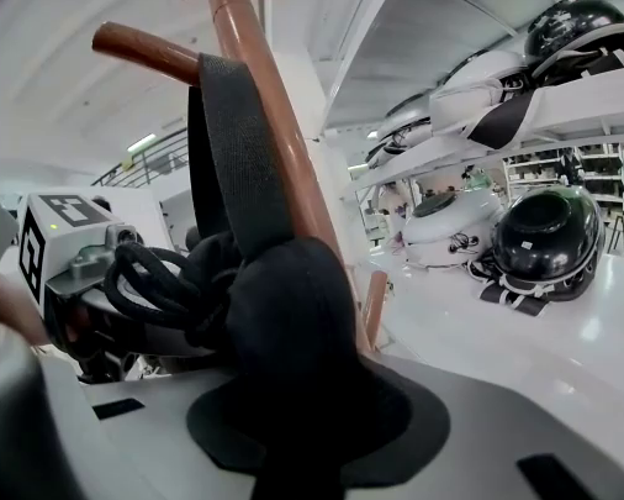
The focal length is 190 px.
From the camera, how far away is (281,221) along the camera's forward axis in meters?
0.094

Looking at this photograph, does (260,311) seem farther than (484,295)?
No

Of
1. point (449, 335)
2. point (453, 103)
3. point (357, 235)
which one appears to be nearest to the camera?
point (453, 103)

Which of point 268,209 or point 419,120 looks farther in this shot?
point 419,120

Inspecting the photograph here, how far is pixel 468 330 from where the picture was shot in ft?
1.205

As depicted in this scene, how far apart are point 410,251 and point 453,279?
221 millimetres

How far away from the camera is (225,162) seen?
0.090 metres

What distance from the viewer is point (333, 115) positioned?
0.980 m

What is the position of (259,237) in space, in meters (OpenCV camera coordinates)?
(-0.027, -0.006, 0.093)

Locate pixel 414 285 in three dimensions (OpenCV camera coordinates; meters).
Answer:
(0.414, 0.142, 0.683)

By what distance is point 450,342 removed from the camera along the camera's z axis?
365mm

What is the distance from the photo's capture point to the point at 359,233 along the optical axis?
1487 mm

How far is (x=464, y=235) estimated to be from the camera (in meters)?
0.589

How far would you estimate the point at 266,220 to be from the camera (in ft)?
0.306

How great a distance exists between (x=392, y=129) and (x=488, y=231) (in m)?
0.563

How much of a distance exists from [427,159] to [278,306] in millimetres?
526

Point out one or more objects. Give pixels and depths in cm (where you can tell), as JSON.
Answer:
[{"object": "higher peg", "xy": [144, 50]}, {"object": "flat webbing strap", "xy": [229, 147], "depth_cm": 9.0}]

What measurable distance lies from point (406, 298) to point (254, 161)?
712 millimetres
